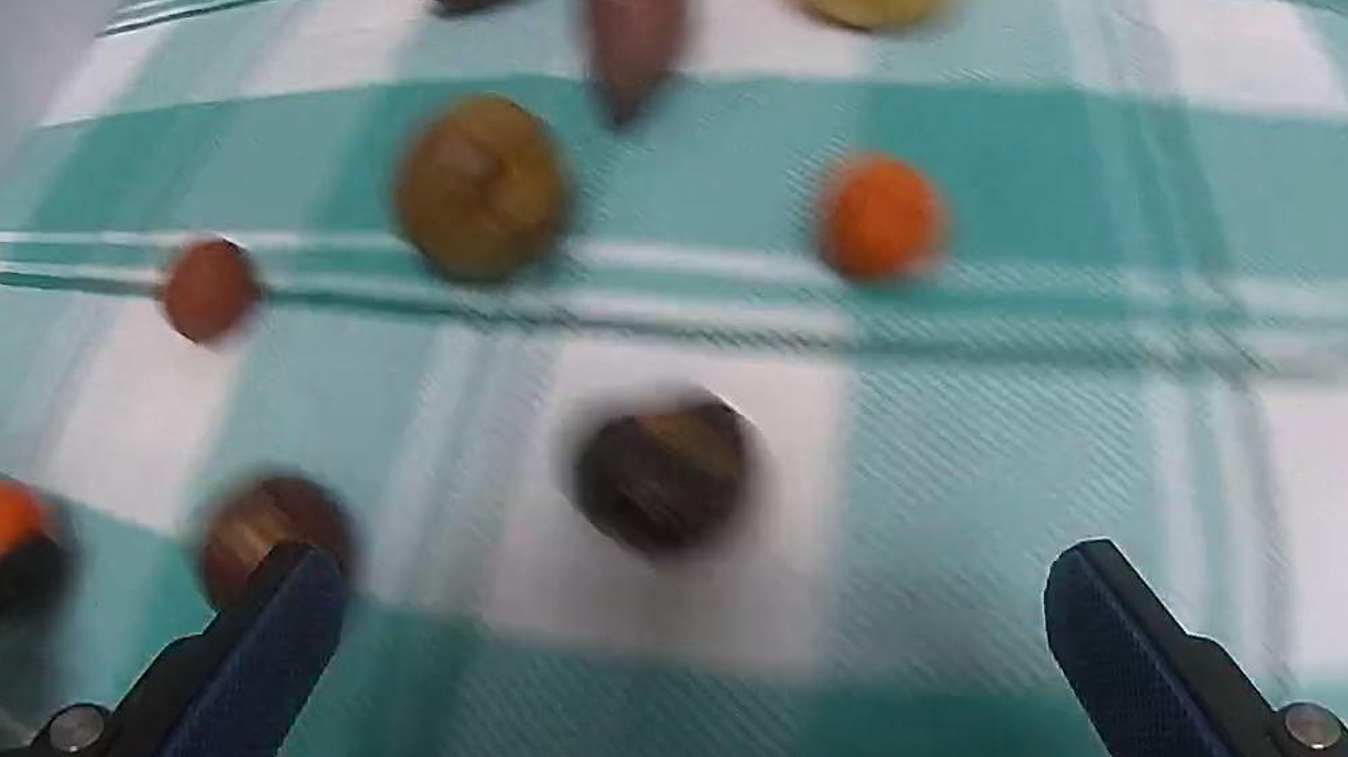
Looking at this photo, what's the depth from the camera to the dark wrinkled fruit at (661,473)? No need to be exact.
Close to 6 inches.
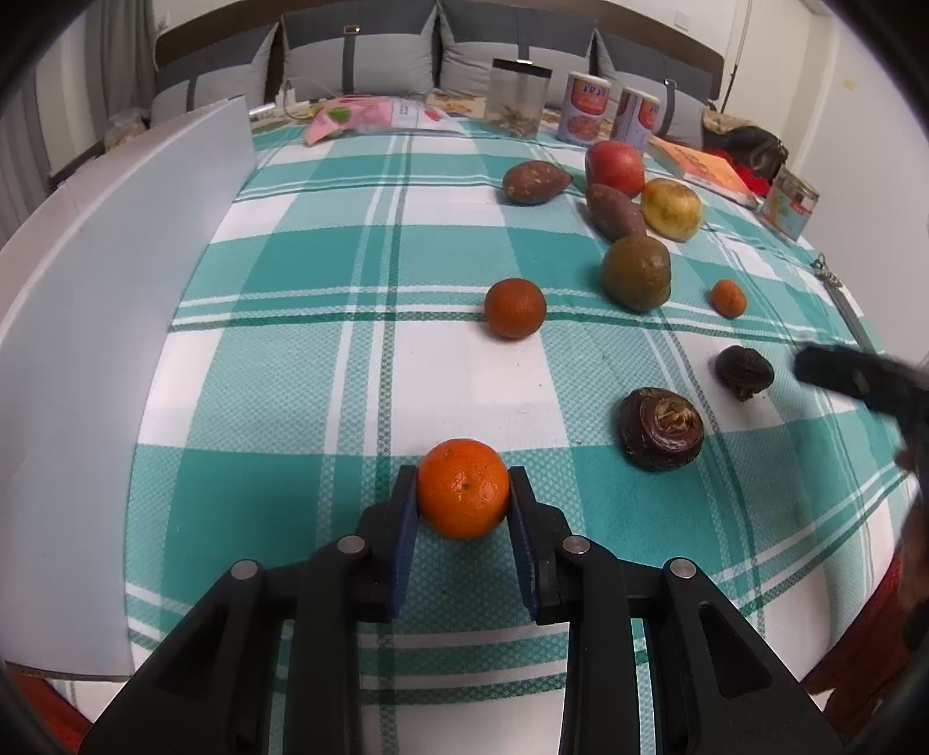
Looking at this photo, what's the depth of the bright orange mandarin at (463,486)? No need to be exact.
Close to 4 inches.
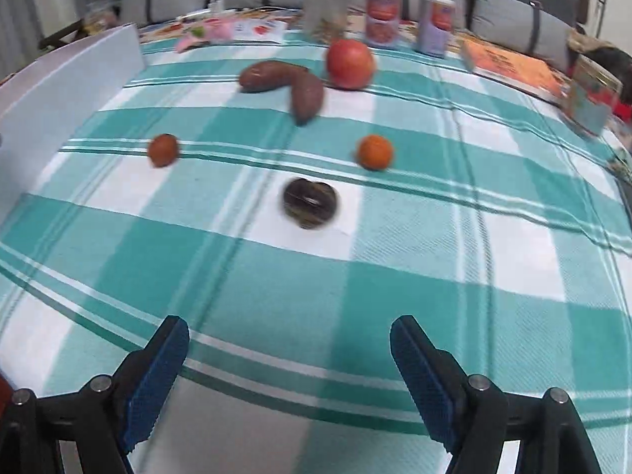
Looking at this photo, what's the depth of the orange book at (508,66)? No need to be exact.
Close to 16 inches.
